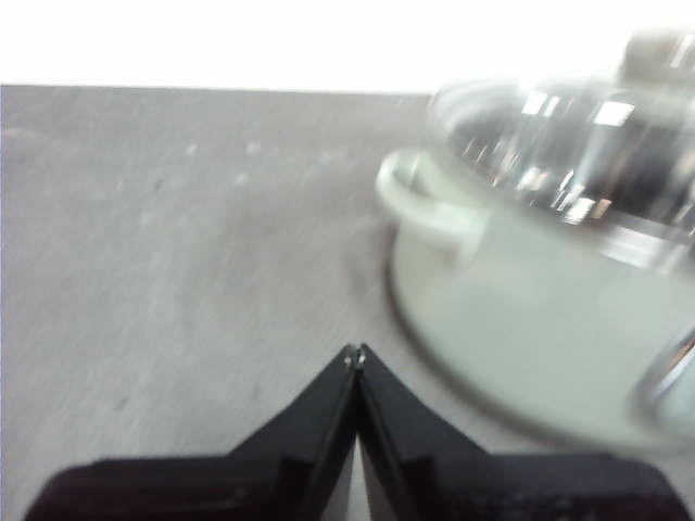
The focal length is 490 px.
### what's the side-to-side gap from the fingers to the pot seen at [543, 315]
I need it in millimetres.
Approximately 89 millimetres to the right.

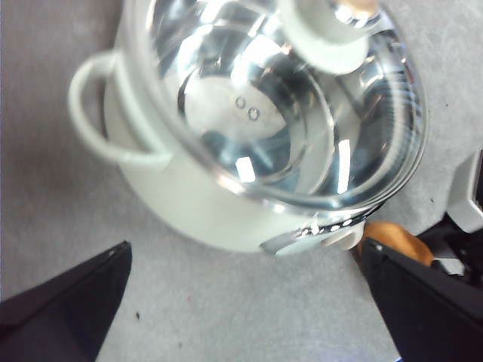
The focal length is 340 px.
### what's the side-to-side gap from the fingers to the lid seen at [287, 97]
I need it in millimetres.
Approximately 45 millimetres to the right.

